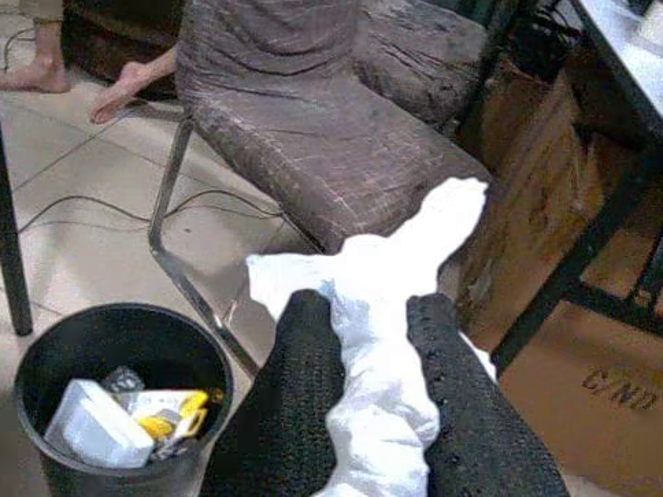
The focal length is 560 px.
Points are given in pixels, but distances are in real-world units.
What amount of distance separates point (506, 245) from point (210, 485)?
1011 millimetres

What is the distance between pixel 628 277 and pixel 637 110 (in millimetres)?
289

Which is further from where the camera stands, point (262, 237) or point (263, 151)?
point (262, 237)

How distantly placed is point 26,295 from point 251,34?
1.832ft

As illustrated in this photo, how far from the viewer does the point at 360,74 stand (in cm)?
118.9

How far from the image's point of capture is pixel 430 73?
1.223 metres

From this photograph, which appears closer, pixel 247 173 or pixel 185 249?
pixel 247 173

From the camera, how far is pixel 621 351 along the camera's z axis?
82.4cm

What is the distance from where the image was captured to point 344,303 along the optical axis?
0.262 feet

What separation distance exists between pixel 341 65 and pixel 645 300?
69.1cm

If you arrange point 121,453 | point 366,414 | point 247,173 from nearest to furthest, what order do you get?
point 366,414
point 121,453
point 247,173

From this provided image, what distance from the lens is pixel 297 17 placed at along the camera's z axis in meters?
0.968

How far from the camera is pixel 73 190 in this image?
48.07 inches

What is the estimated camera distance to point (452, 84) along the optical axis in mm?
1213

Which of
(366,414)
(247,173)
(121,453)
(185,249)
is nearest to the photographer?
(366,414)

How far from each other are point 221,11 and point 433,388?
903mm

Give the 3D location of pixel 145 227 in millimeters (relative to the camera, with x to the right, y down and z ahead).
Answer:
(-402, -43, 1198)

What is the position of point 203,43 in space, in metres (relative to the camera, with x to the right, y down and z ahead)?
(-0.199, -0.318, 0.872)

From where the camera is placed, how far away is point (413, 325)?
0.075 meters

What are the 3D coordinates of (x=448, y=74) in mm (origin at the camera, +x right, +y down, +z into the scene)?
(258, -383, 1247)

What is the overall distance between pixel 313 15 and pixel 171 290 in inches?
22.72

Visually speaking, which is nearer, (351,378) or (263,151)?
(351,378)

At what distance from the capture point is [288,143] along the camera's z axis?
2.734 ft
